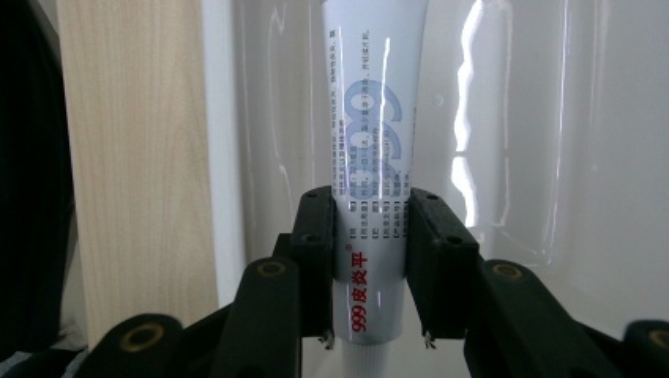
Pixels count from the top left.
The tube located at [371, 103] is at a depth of 8.5 cm.
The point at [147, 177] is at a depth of 21.0 cm.
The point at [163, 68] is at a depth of 20.2 cm.
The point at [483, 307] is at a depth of 6.8 cm.
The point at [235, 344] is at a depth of 5.2 cm.
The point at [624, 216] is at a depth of 21.5 cm.
